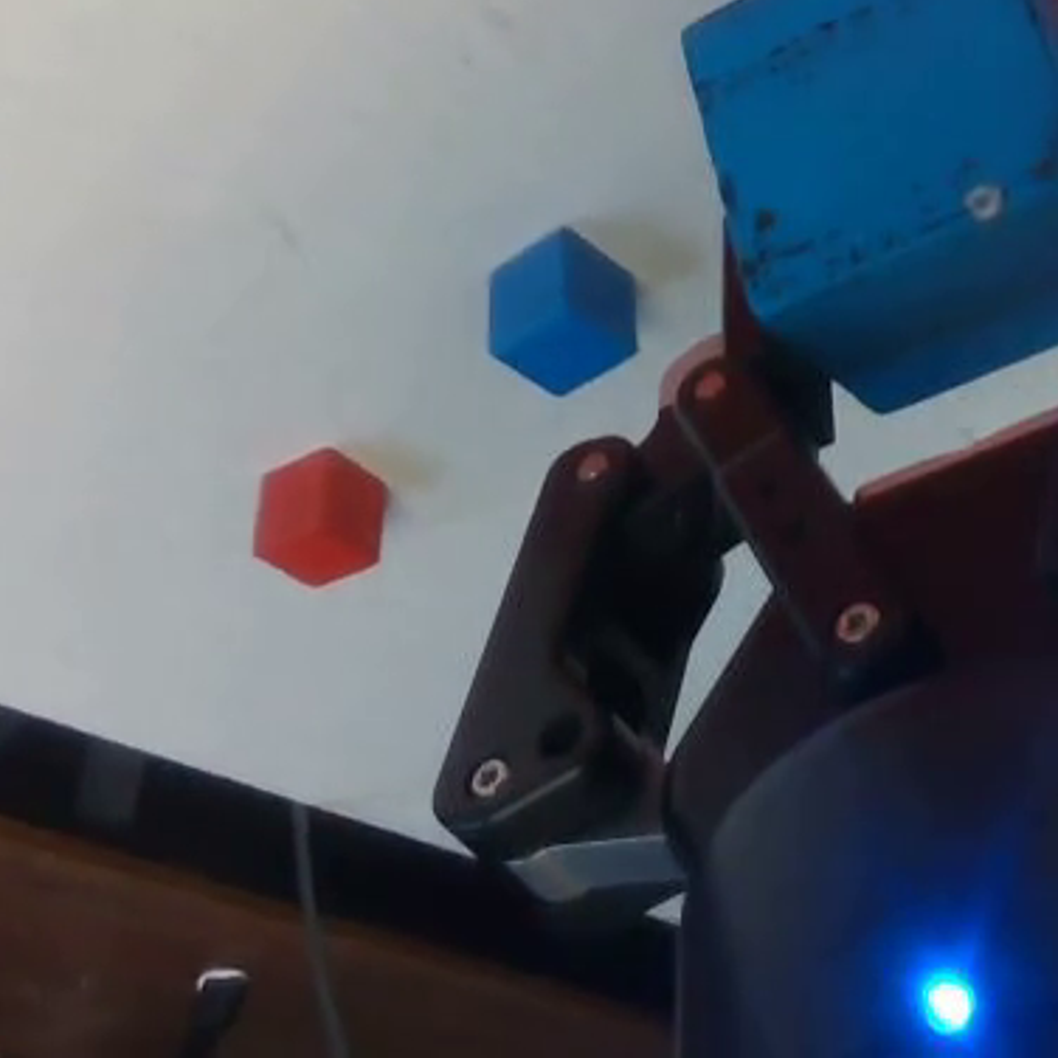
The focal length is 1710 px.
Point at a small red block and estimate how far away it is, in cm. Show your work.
Location: (319, 530)
Opposite edges: (312, 586), (329, 449)
Size in the image = √((329 - 312)² + (586 - 449)²) = 138 px
Real size ≈ 4.4 cm
Depth = focal length × real size / size in the image = 1710 × 4.4 / 138 = 54.5 cm
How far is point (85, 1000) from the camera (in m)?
1.051
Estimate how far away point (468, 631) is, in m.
0.635
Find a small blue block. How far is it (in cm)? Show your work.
Location: (564, 299)
Opposite edges: (492, 356), (626, 273)
Size in the image = √((626 - 492)² + (356 - 273)²) = 158 px
Real size ≈ 4.4 cm
Depth = focal length × real size / size in the image = 1710 × 4.4 / 158 = 47.6 cm
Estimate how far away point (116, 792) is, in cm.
89.0
